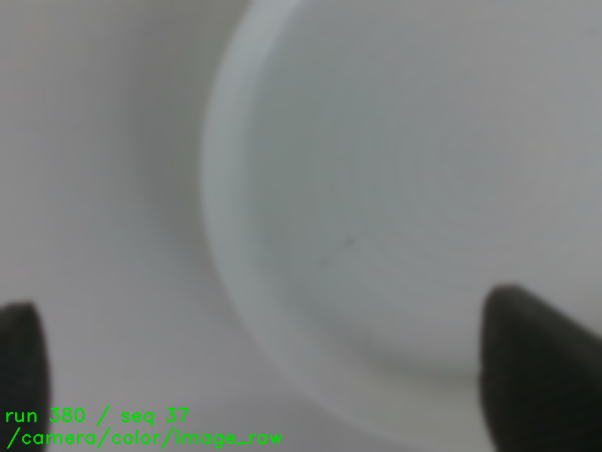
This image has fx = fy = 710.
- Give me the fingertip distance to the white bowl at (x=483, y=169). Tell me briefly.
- approx 12.4 centimeters
